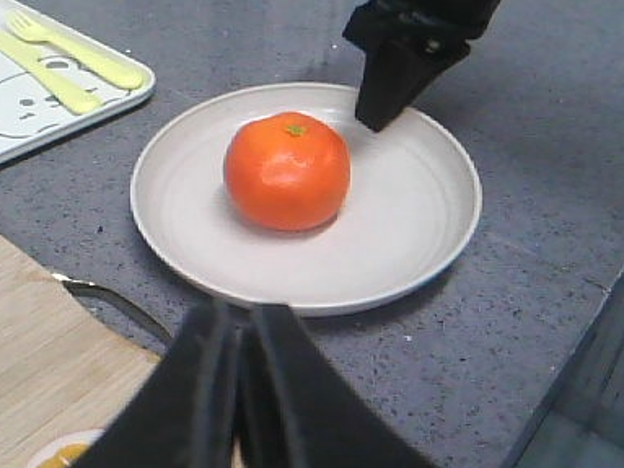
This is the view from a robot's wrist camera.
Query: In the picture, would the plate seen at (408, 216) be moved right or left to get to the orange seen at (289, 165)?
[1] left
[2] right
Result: 1
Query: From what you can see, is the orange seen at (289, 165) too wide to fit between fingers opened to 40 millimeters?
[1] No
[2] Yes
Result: 2
